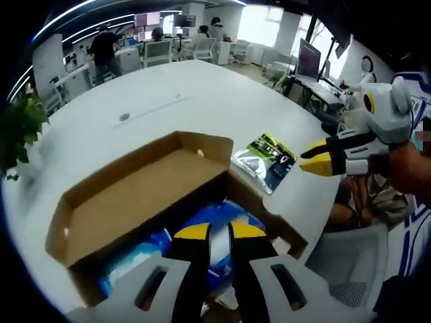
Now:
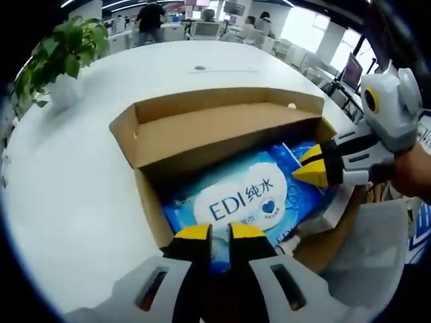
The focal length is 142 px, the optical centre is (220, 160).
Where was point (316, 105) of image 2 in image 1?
[222, 152]
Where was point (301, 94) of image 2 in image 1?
[207, 136]
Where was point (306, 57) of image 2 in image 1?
[264, 53]
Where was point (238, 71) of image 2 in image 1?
[165, 106]
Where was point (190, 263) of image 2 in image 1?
on the gripper
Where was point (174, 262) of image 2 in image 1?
on the gripper
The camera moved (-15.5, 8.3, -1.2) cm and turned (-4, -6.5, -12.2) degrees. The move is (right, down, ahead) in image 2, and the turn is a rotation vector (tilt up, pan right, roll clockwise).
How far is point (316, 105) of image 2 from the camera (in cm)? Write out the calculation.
Same point in image 1: (222, 152)
Lens distortion: too large to triangulate
Depth by eye ≈ 21.7 cm
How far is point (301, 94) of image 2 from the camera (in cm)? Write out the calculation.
Same point in image 1: (207, 136)
Lens distortion: too large to triangulate
Depth by eye ≈ 24.0 cm
